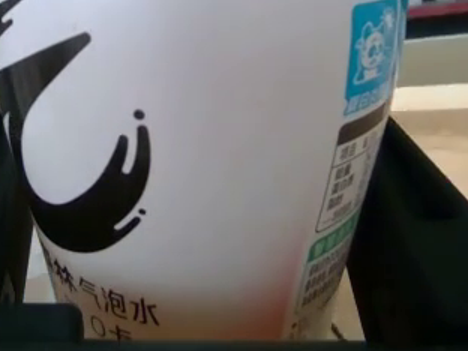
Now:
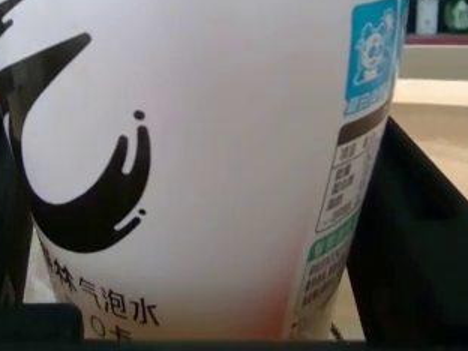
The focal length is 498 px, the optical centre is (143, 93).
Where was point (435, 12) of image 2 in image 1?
out of view
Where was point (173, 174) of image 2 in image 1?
moved
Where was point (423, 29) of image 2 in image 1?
out of view
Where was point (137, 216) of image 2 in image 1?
moved
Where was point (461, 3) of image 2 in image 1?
out of view
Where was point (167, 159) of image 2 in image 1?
moved
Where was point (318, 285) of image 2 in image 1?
on the gripper
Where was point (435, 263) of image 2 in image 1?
on the gripper
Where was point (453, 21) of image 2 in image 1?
out of view
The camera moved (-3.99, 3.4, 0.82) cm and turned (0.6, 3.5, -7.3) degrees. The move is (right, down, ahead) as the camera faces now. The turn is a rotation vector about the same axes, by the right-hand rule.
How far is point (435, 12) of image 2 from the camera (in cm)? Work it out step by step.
Same point in image 1: out of view, so can't triangulate
Depth by eye ≈ 172.2 cm
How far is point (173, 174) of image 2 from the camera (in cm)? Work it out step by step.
Same point in image 1: it moved, so can't triangulate
Depth by eye ≈ 6.9 cm
